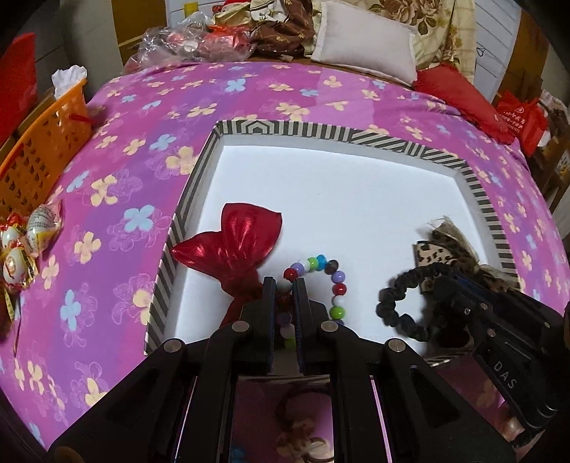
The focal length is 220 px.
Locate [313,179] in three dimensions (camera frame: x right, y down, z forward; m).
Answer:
(0.032, -0.054, 0.215)

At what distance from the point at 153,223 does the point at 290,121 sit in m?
0.172

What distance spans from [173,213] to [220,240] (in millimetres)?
79

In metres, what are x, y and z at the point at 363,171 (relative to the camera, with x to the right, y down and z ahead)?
(0.091, -0.068, 0.226)

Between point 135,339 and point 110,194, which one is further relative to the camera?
point 110,194

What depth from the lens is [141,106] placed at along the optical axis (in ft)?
1.022

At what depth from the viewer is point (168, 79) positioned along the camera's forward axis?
0.394 meters

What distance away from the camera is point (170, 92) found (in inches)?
13.51

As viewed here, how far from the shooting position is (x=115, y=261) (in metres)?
0.160

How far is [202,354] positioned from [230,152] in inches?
8.46

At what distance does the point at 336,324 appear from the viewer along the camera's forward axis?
0.075 metres

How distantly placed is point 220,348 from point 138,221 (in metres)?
0.178

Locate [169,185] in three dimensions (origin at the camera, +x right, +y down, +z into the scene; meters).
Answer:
(-0.118, -0.051, 0.207)

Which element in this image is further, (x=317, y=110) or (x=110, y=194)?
(x=317, y=110)

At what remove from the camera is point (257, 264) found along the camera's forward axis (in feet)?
0.493

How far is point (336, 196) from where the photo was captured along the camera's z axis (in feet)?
0.672

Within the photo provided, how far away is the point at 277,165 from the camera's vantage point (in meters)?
0.222

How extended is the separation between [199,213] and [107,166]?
19.5cm

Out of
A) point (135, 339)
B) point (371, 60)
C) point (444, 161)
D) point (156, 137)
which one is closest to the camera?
point (135, 339)

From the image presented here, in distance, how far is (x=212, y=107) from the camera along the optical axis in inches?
11.73

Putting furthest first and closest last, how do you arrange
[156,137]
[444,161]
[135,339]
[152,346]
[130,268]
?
1. [156,137]
2. [444,161]
3. [130,268]
4. [135,339]
5. [152,346]

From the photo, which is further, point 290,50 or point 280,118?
point 290,50

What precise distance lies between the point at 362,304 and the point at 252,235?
98 millimetres
